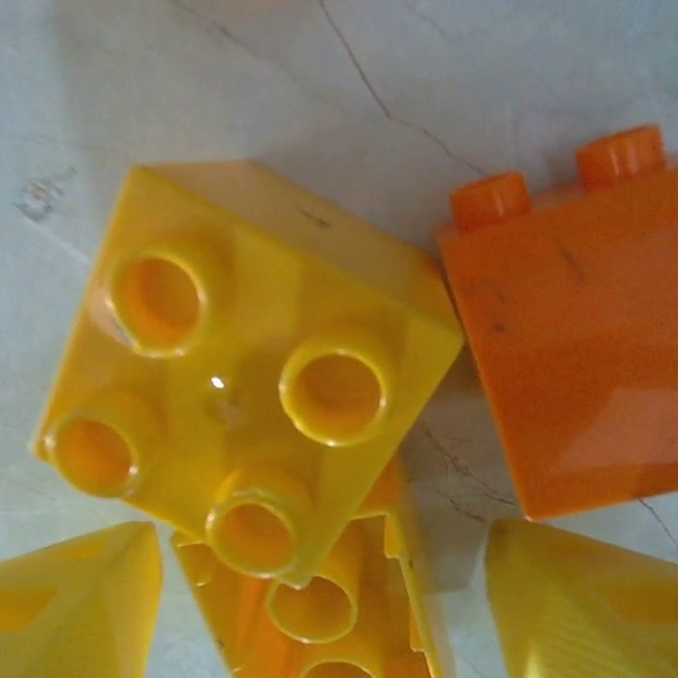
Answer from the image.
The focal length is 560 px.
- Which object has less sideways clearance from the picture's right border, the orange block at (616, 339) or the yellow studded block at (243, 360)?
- the orange block
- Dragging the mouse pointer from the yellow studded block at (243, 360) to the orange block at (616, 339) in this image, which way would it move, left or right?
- right
